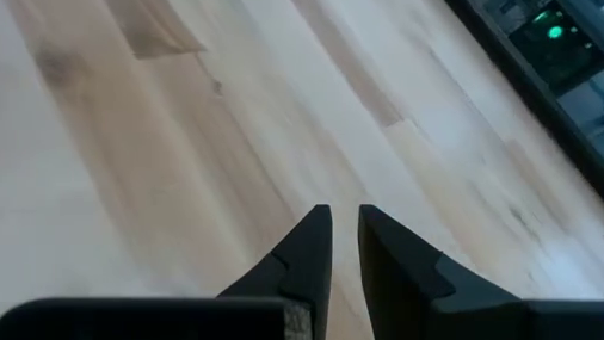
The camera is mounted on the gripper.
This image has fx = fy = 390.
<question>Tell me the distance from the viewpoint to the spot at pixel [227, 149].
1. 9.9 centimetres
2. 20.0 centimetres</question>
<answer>2</answer>
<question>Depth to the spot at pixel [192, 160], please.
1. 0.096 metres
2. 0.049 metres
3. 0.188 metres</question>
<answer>3</answer>
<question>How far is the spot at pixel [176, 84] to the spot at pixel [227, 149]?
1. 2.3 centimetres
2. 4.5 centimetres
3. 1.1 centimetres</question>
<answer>2</answer>
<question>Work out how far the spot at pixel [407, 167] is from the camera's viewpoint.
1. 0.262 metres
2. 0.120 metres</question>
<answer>1</answer>
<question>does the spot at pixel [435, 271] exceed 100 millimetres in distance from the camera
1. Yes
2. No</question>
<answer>2</answer>
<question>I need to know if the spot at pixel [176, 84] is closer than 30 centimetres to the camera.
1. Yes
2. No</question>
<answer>1</answer>
